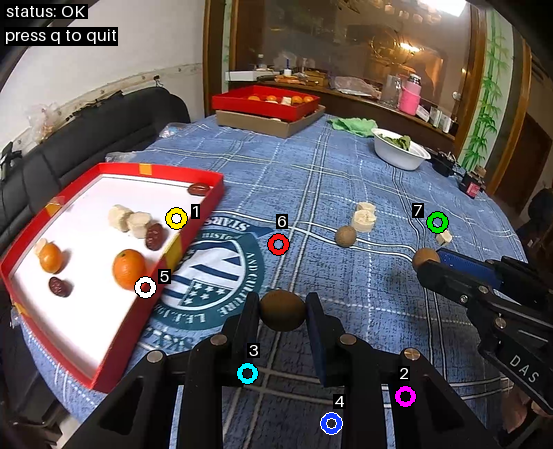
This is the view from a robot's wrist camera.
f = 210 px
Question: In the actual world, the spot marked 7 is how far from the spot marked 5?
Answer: Approx. 37.9 centimeters.

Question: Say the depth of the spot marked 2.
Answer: Approx. 4.7 centimeters.

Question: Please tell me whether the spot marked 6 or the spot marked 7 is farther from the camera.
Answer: The spot marked 7.

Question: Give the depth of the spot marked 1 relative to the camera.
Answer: Approx. 21.7 centimeters.

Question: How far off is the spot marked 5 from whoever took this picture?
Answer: Approx. 13.1 centimeters.

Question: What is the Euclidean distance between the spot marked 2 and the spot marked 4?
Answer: Approx. 8.9 centimeters.

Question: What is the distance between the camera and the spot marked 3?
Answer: Approx. 7.0 centimeters.

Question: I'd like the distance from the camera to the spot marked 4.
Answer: Approx. 10.2 centimeters.

